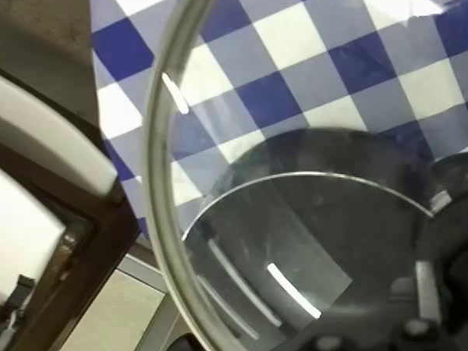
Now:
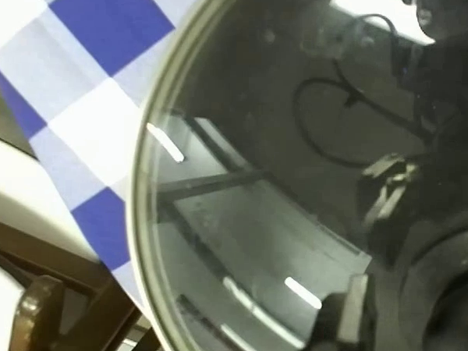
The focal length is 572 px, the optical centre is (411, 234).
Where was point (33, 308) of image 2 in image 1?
[72, 241]
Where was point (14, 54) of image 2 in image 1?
[120, 135]
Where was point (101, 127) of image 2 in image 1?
hidden
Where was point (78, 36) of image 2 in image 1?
hidden
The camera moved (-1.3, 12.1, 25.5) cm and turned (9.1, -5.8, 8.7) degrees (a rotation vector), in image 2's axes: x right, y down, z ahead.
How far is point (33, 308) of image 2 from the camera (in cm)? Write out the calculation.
Match in image 1: (72, 241)
Lens distortion: small
Corrected for the turn = (72, 241) rotated by (-9.1, 5.8, -8.7) degrees = (151, 375)
Parallax in x = 151 - 33 = 118 px
Pixels from centre = 151 - 411 = -260 px
Depth = (focal length * move right - pixels from centre * move ahead) / parallax = (572 * (-1.3) - (-260) * 25.5) / 118 = (-743.6 - (-6630)) / 118 = 5886.4 / 118 = 49.9 cm
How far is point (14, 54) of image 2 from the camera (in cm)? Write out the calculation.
Match in image 1: (120, 135)
Lens distortion: small
Corrected for the turn = (120, 135) rotated by (-9.1, 5.8, -8.7) degrees = (187, 267)
Parallax in y = 267 - 54 = 213 px
Pixels from centre = 267 - 234 = 33 px
Depth = (focal length * move down - pixels from centre * move ahead) / parallax = (572 * 12.1 - 33 * 25.5) / 213 = (6921.2 - 841.5) / 213 = 6079.7 / 213 = 28.5 cm
